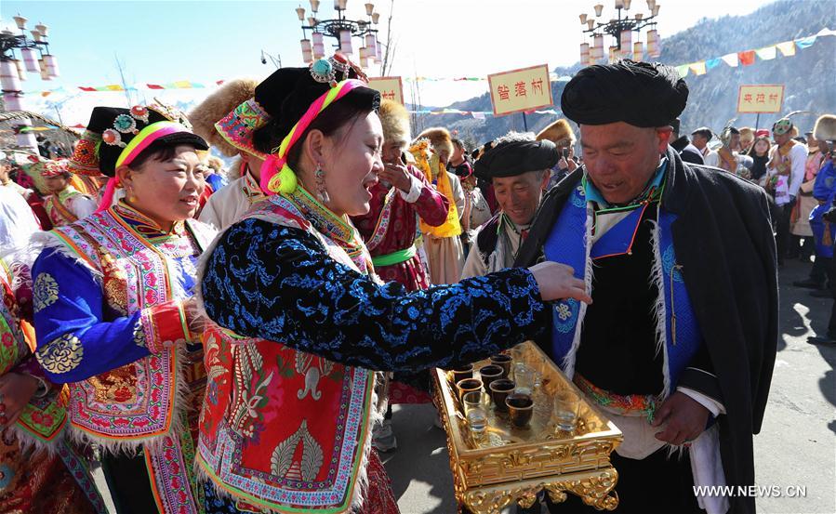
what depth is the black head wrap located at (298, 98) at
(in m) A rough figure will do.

1.01 meters

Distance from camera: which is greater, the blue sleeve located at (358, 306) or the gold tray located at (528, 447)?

the gold tray

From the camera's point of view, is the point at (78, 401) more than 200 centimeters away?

no

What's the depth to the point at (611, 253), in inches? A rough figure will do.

57 inches

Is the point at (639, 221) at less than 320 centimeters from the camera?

yes

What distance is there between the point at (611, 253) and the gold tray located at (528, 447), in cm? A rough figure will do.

64 centimeters

